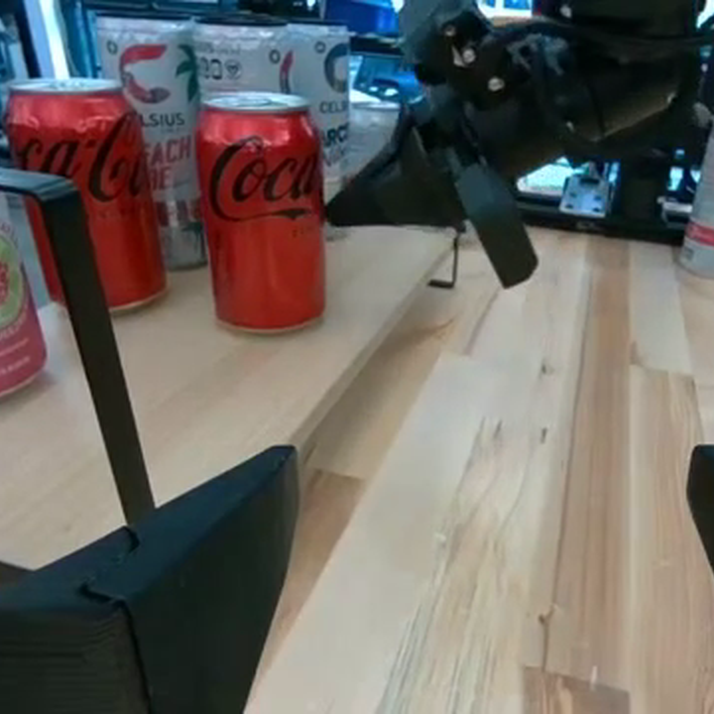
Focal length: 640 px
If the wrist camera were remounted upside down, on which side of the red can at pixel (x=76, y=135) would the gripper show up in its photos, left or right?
left
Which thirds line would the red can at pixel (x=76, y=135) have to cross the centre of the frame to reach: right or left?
right
